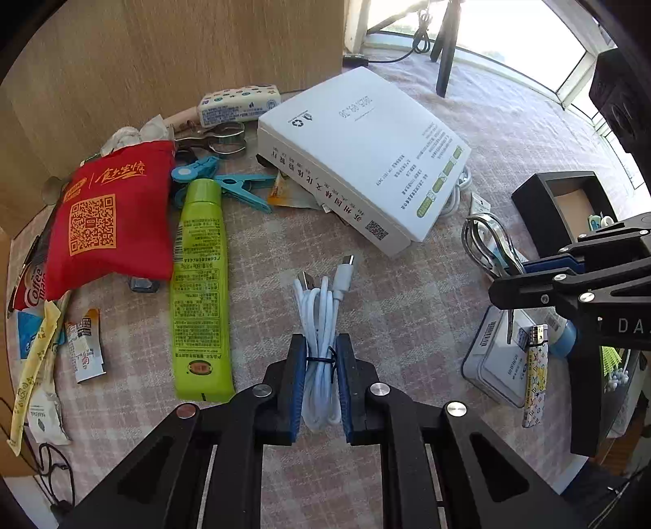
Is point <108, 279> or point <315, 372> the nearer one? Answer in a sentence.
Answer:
Between point <108, 279> and point <315, 372>, the lens is nearest to point <315, 372>.
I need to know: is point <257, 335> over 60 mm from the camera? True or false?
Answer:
True.
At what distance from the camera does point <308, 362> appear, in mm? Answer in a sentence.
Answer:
The camera is separated from point <308, 362> by 109 mm.
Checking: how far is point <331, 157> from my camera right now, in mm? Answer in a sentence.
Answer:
The camera's distance to point <331, 157> comes out to 124 mm.
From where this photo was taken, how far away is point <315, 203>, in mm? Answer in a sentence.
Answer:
The distance from the camera to point <315, 203> is 173 mm.
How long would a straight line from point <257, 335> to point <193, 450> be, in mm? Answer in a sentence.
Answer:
Measured in 3D, the distance from point <257, 335> to point <193, 450> is 104 mm.
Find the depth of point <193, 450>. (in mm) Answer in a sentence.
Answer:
The distance from the camera to point <193, 450> is 50 mm.
